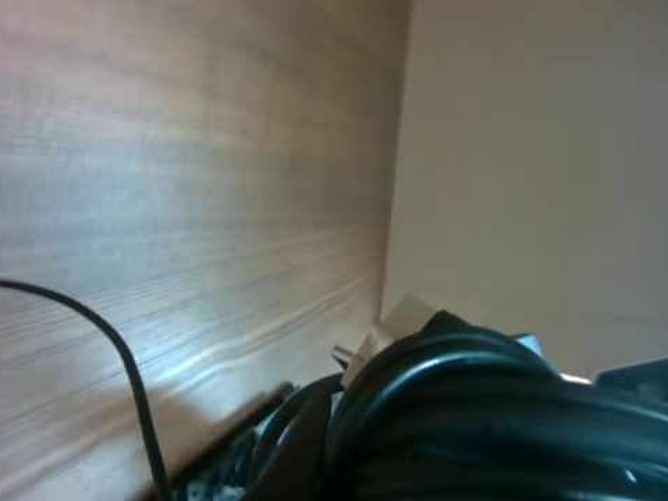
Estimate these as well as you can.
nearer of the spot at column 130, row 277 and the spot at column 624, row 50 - the spot at column 130, row 277
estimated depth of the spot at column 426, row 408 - 8 cm
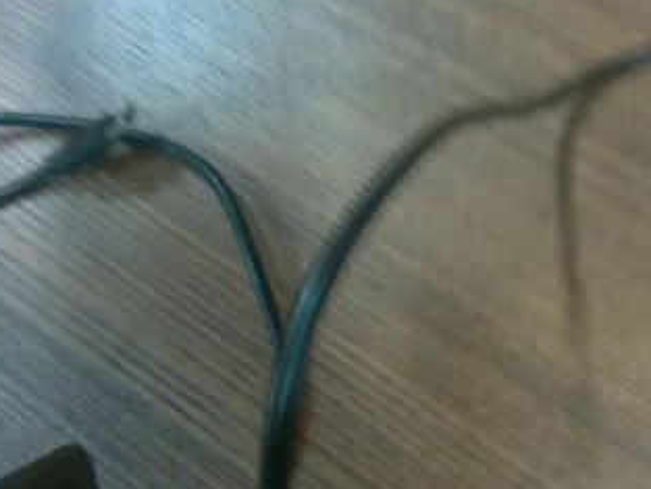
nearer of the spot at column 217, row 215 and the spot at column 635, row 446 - the spot at column 635, row 446
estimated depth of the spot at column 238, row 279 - 17 cm
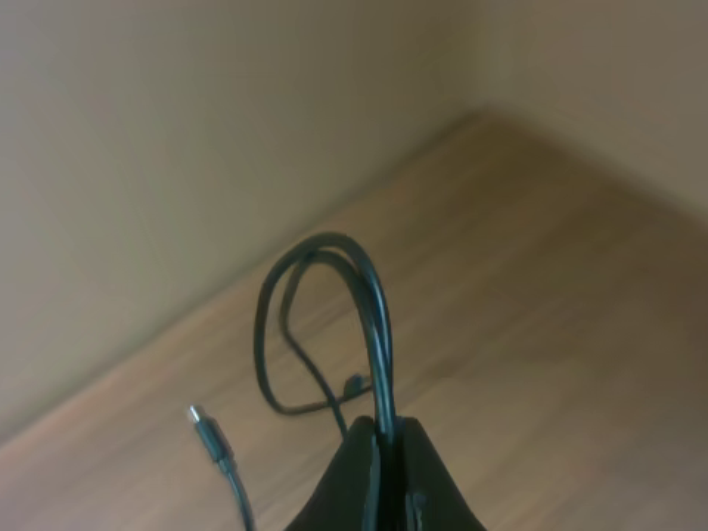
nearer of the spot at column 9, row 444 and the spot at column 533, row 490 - the spot at column 533, row 490
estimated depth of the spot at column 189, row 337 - 53 cm
